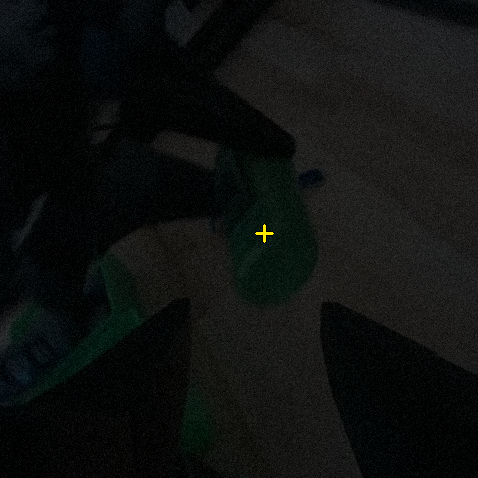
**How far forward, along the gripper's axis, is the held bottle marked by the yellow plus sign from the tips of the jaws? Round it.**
0.04 m

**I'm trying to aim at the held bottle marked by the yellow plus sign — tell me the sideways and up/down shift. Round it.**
0.01 m to the right, then 0.01 m up

